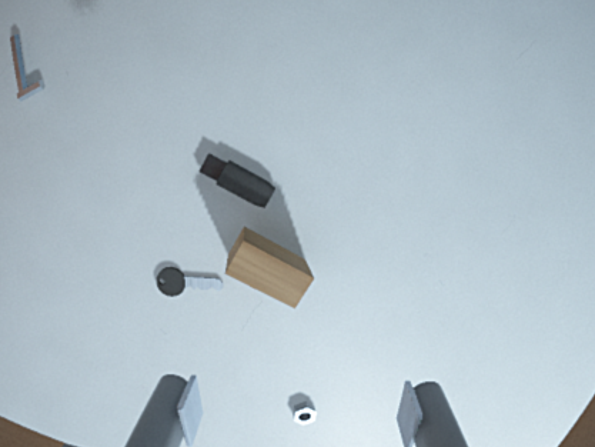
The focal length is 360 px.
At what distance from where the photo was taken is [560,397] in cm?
30.8

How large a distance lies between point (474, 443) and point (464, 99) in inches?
13.29

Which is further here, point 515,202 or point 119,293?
point 515,202

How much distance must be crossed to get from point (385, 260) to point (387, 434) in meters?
0.170

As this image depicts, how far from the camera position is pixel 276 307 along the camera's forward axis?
0.748 ft

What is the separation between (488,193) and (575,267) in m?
0.140

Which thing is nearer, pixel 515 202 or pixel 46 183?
pixel 46 183

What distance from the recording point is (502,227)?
238 mm

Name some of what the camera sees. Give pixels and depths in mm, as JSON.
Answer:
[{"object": "nut", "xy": [304, 416], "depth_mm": 251}, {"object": "plug", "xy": [238, 180], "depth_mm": 197}, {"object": "hex key", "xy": [20, 72], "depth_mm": 164}, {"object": "block", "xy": [268, 267], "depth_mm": 187}]

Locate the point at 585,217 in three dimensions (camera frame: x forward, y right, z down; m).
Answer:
(0.250, 0.260, -0.011)

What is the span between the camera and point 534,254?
9.80 inches

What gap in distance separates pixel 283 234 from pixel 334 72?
0.338ft

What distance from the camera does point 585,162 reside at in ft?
0.777

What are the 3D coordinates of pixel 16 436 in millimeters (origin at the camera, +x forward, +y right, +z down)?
(1122, -1372, 983)

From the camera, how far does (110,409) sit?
0.757 ft

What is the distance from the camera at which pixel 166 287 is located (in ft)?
0.695

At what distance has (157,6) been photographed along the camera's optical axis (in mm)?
175
